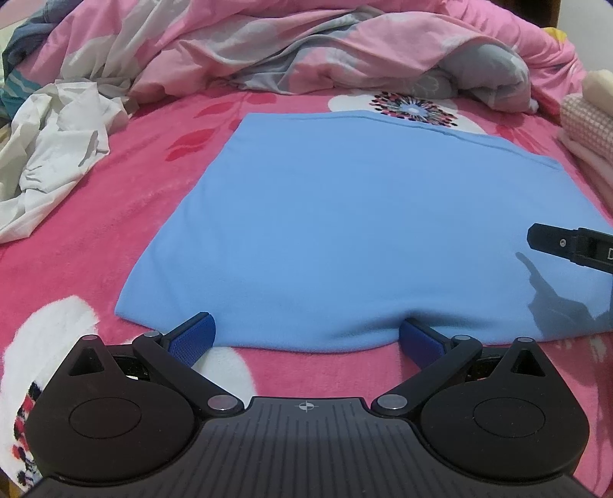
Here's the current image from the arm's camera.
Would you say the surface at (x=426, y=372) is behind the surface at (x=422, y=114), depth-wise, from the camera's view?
No.
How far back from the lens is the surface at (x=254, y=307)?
15 centimetres.
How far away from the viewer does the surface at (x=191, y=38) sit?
32 centimetres.
